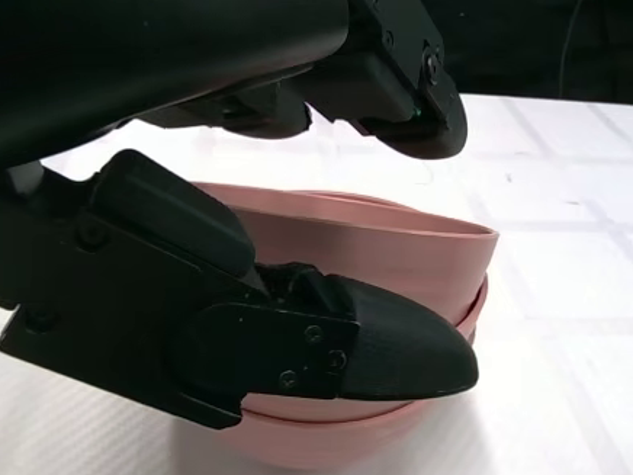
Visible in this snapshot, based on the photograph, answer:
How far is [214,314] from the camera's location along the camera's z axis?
0.316ft

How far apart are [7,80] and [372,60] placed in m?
0.074

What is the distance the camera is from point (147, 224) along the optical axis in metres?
0.089

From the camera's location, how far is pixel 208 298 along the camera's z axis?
97mm

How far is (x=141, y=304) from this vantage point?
9.1 centimetres

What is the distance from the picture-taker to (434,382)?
11.5 centimetres

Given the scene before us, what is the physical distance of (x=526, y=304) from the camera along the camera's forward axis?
0.995 feet

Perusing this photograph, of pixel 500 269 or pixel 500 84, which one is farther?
pixel 500 84

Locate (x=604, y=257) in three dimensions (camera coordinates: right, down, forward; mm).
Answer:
(177, 13, 342)

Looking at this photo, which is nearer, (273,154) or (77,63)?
(77,63)

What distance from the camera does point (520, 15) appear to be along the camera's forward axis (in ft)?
2.511

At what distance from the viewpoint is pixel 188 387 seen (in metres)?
0.100

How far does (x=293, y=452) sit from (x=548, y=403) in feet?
0.430

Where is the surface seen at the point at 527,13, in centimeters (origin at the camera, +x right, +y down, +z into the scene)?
(29.6, -31.4, 76.6)

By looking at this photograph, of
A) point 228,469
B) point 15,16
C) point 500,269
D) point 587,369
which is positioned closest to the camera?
point 15,16

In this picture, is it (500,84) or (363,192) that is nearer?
(363,192)

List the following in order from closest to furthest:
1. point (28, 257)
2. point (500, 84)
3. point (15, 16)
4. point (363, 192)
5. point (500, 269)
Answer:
point (15, 16) → point (28, 257) → point (500, 269) → point (363, 192) → point (500, 84)

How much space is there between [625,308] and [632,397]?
6.4 cm

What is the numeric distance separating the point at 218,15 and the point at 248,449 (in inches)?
5.86

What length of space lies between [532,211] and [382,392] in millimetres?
305

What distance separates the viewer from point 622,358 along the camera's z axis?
0.906 ft

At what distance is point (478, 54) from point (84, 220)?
794 millimetres

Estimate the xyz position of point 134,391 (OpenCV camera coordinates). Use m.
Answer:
(-0.029, 0.025, 0.097)
